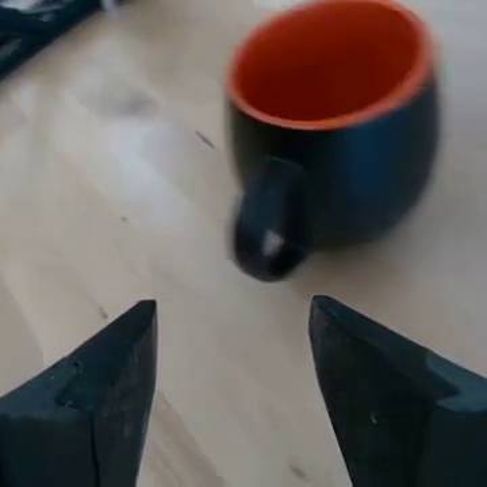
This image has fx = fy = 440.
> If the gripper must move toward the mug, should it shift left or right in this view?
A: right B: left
A
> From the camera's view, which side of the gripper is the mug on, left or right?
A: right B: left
A
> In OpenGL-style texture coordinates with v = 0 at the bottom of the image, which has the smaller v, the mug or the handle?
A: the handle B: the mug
A
